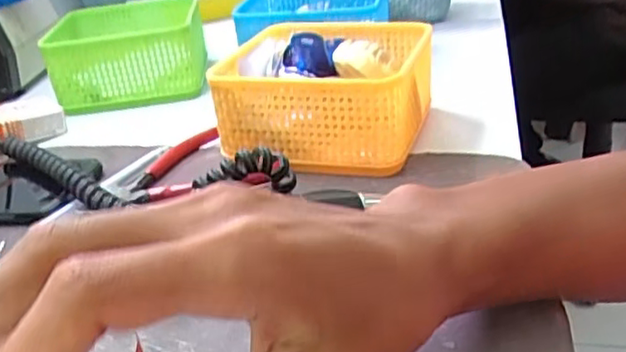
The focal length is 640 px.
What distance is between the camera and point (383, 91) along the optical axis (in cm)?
37.1

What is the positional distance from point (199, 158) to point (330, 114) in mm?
112

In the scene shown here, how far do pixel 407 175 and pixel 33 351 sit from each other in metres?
0.290

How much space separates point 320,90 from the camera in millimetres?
383

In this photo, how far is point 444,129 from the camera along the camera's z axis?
0.454 metres

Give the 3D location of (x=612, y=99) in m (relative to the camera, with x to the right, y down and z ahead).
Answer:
(0.592, -0.152, 1.257)

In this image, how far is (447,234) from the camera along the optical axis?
22.9 centimetres

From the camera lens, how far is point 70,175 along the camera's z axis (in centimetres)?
39.8

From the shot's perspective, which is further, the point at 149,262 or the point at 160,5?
the point at 160,5

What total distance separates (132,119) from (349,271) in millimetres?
418

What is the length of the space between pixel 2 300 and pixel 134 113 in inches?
16.03

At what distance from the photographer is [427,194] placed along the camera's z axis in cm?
25.6

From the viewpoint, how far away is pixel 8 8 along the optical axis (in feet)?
1.939

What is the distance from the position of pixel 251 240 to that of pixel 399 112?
233 millimetres

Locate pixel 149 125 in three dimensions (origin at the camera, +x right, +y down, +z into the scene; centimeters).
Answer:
(-14.5, -4.5, 56.9)

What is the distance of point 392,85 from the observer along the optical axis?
0.369 m

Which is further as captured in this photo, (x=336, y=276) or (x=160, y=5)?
(x=160, y=5)

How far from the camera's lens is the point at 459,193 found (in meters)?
0.261

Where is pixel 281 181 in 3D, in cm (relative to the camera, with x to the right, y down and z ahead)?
(-1.7, 0.3, 35.6)

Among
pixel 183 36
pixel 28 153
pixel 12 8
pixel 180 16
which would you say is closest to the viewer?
pixel 28 153

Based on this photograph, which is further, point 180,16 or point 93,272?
point 180,16

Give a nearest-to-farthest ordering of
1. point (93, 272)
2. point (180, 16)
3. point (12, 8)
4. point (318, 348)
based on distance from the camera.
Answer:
point (93, 272)
point (318, 348)
point (12, 8)
point (180, 16)
